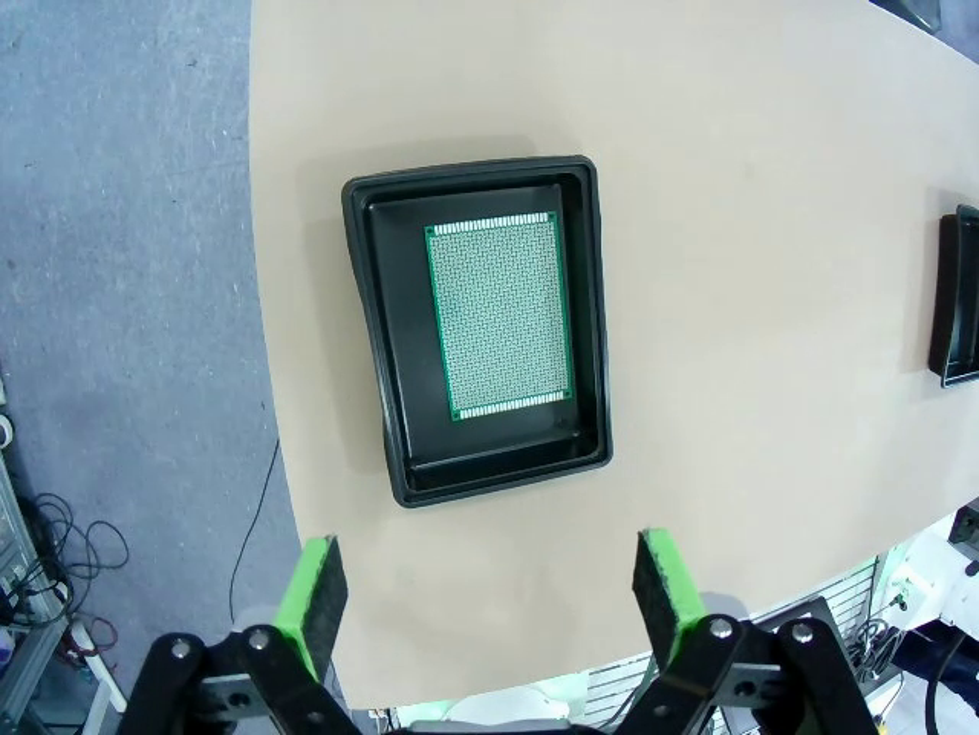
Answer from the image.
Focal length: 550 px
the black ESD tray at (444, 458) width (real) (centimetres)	13.1
